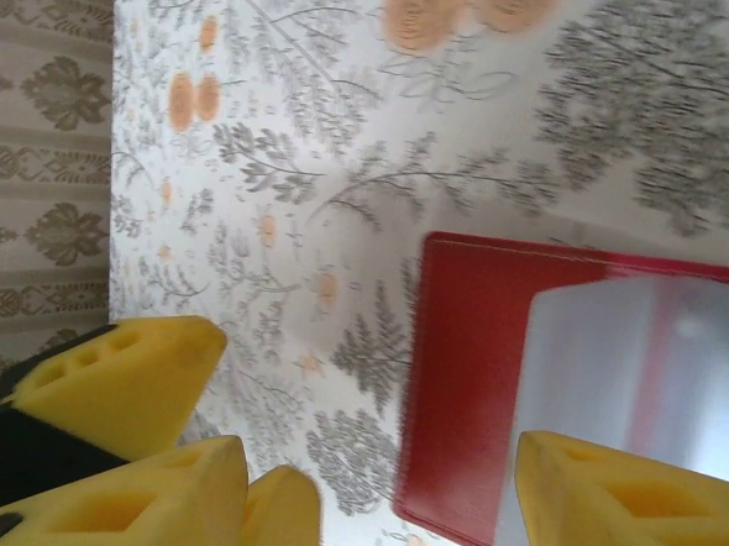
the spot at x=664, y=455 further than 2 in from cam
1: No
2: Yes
2
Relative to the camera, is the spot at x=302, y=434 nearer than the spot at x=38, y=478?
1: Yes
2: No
2
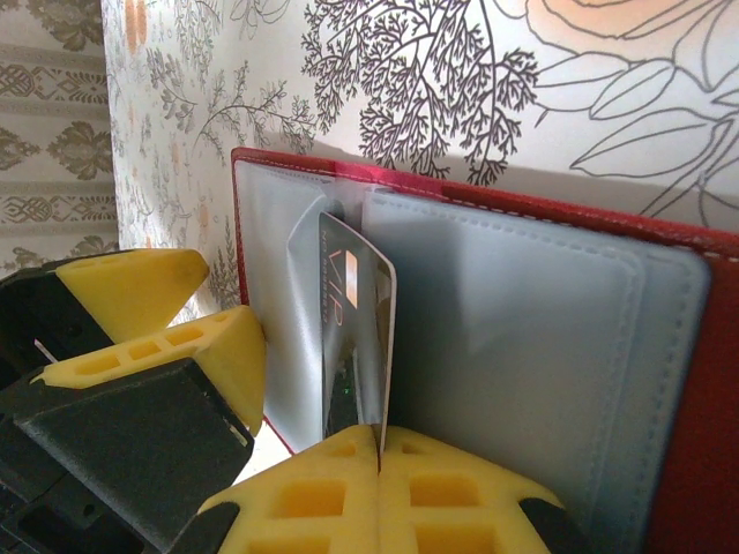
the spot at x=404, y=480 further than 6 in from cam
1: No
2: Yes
1
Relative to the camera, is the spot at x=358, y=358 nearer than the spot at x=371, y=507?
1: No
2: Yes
1
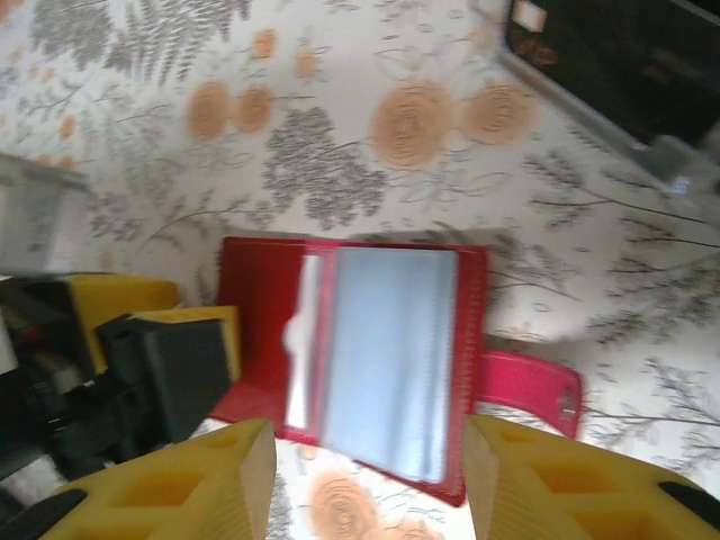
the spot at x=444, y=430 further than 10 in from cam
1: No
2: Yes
1
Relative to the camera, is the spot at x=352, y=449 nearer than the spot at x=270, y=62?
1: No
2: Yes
2
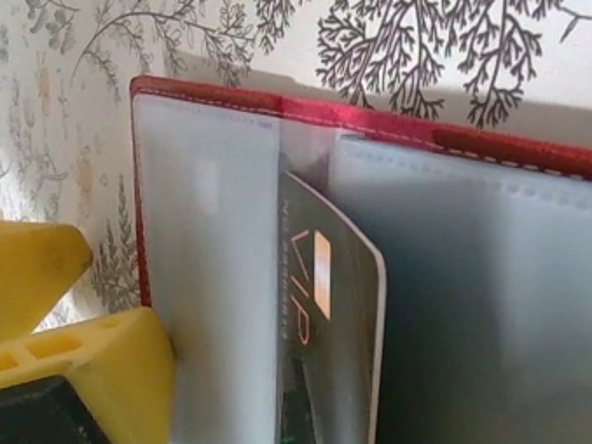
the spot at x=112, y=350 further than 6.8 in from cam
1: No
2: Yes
1
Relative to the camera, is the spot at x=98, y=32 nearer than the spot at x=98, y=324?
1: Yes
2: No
2
